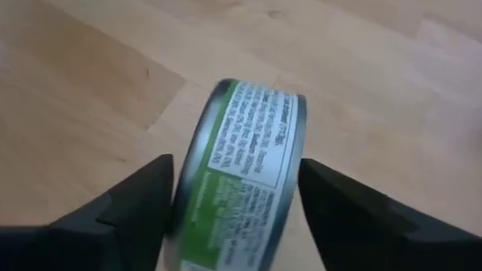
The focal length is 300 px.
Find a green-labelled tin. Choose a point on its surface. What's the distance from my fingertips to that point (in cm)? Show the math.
Where the fingertips would meet: at (241, 167), depth ~ 10.9 cm
Green-labelled tin: at (239, 180), depth ~ 8.3 cm
Forward = object depth - fingertip depth = 8.3 - 10.9 = -2.6 cm
Right of the fingertips ~ -0.3 cm
Down from the fingertips ~ -0.1 cm
Total distance = sqrt(forward**2 + right**2 + down**2) = sqrt((-2.6)**2 + (-0.3)**2 + (-0.1)**2) = 2.6 cm
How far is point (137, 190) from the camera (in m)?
0.07
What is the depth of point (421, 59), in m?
0.23
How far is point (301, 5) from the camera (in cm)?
25.4
